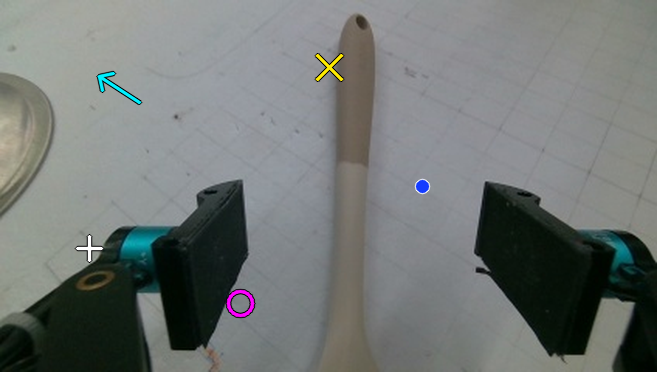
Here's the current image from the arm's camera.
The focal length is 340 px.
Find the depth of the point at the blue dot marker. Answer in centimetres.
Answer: 17
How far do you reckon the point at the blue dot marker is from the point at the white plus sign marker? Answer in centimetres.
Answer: 17
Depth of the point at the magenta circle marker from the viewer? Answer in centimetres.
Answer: 15
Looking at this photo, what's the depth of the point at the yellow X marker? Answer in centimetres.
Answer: 22
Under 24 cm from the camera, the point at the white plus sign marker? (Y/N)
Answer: Y
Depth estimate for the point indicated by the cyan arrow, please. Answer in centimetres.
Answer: 22
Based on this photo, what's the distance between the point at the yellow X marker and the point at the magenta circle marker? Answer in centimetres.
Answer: 15
